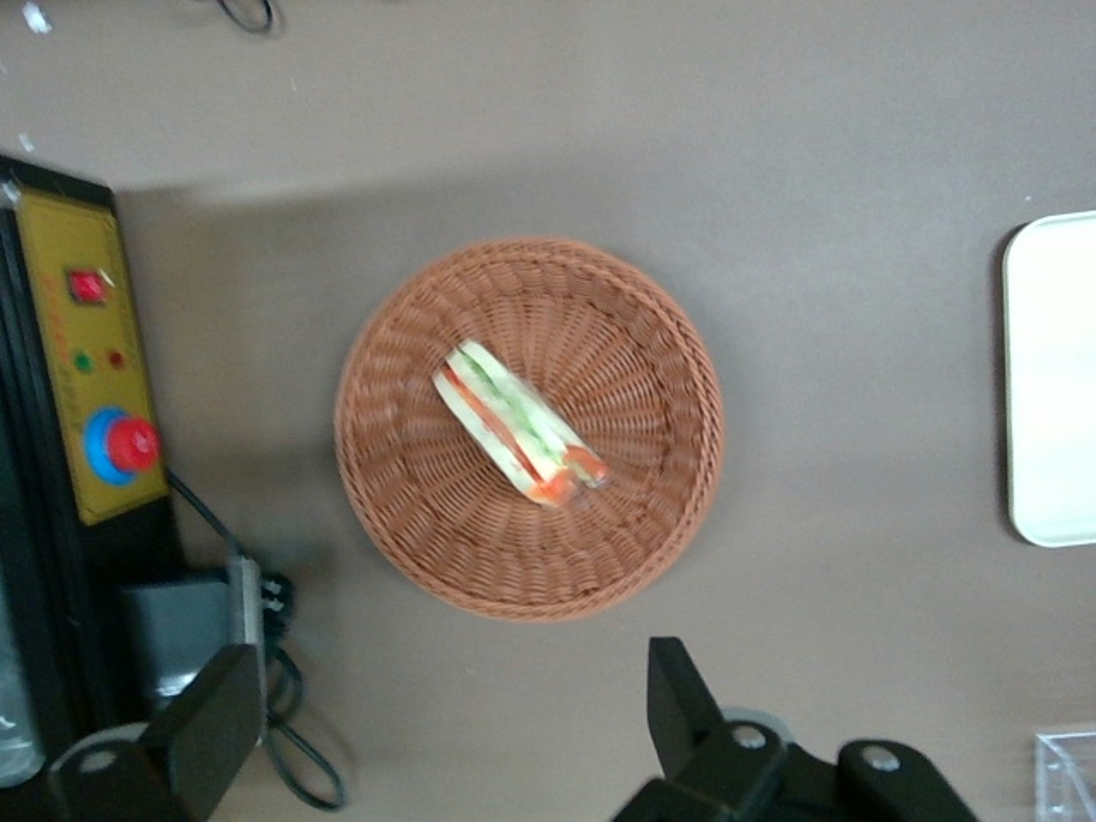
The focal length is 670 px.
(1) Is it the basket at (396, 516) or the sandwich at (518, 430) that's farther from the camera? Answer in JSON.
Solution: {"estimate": "basket"}
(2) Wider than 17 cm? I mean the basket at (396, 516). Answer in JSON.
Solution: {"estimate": true}
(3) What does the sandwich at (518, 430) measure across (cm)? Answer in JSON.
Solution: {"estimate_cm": 5.4}
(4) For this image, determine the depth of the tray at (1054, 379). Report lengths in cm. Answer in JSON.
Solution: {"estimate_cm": 53.1}
